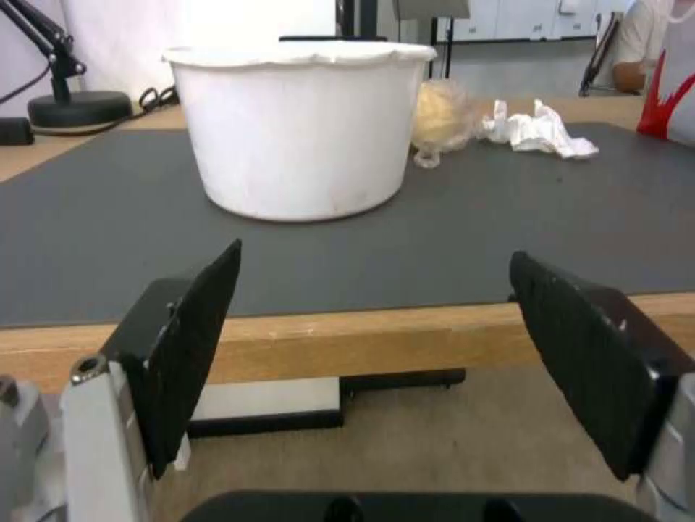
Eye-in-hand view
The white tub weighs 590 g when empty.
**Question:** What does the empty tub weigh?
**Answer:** The empty tub weighs 590 g.

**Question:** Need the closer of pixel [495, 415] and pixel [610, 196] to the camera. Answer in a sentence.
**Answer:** Checking pixel [495, 415] against pixel [610, 196], the one with less depth is pixel [610, 196].

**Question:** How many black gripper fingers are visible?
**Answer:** There are two black gripper fingers.

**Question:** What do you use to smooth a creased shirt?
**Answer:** An iron

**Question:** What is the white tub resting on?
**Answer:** A dark grey mat

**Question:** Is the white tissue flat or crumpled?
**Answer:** Crumpled

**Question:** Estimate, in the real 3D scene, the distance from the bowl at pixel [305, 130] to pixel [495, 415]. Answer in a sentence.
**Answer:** As the crow flies, the bowl at pixel [305, 130] to pixel [495, 415] is 1.189 m.

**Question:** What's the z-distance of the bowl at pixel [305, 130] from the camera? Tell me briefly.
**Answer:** The bowl at pixel [305, 130] sits 0.231 m from the camera.

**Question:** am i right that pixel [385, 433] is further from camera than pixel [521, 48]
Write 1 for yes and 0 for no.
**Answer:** 0

